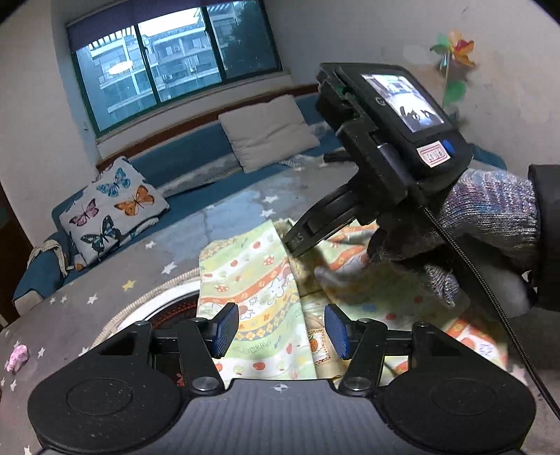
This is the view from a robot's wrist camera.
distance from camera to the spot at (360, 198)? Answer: 13.2 cm
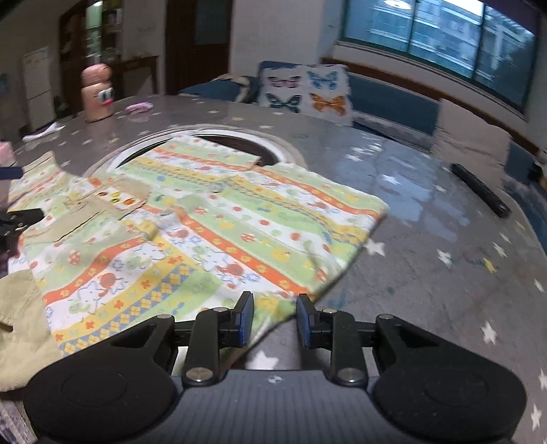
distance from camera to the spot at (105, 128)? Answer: 46.0 cm
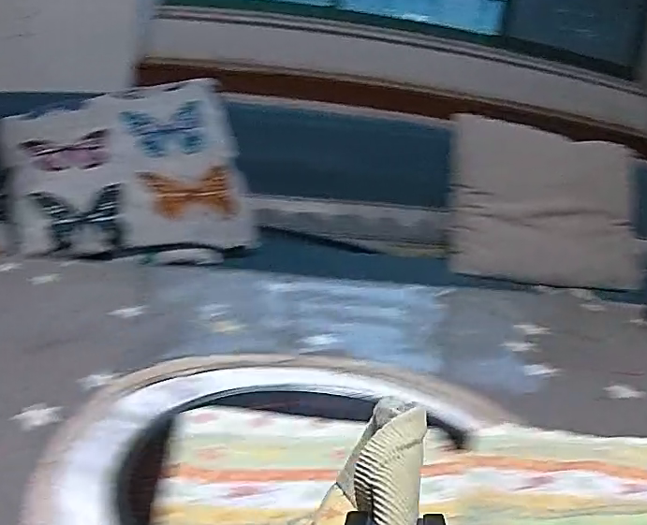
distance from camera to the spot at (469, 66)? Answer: 262.9 cm
